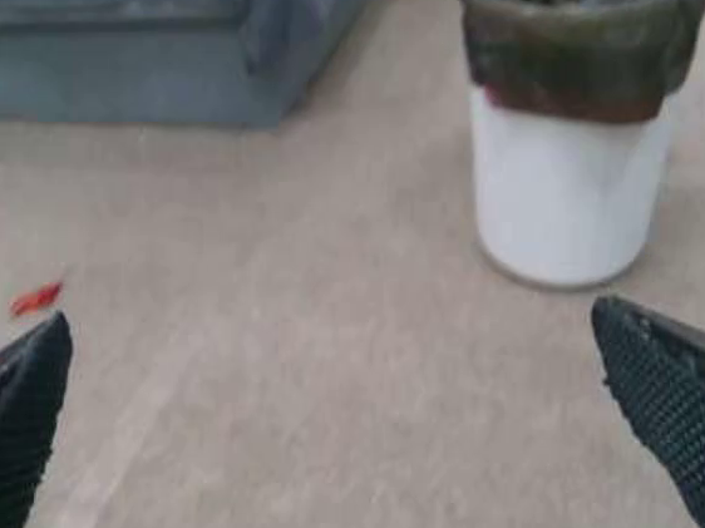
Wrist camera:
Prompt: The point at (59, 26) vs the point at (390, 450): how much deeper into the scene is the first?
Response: around 0.581 m

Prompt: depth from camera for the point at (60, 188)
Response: around 1.066 m

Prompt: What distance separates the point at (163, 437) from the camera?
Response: around 0.633 m

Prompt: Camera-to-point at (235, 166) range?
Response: around 1.043 m

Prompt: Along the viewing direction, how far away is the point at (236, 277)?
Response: around 0.824 m

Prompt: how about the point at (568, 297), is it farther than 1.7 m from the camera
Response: nope

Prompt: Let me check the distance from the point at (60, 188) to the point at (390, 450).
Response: around 0.774 m

